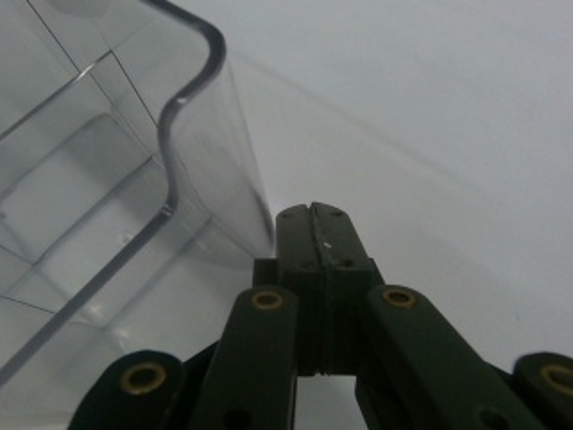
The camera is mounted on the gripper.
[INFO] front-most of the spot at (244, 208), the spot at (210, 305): spot at (210, 305)
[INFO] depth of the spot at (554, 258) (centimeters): 13
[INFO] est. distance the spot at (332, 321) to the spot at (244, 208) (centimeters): 9
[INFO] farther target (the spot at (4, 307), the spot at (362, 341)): spot at (4, 307)
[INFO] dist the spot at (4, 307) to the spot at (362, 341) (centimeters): 14
